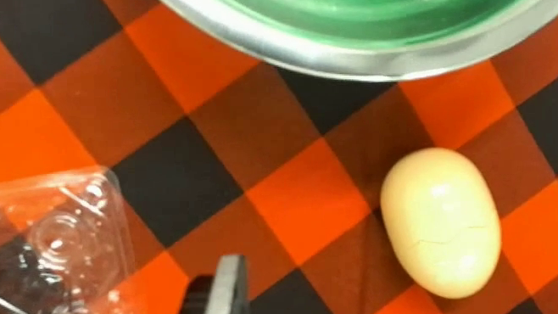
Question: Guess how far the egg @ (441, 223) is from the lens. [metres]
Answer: I'd say 0.236 metres.

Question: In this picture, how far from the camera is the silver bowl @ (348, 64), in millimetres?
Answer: Its depth is about 189 millimetres.

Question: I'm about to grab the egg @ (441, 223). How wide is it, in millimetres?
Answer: About 43 millimetres.

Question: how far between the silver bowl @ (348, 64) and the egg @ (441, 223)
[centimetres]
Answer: It comes to 7.9 centimetres.

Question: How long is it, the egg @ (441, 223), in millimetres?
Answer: around 61 millimetres

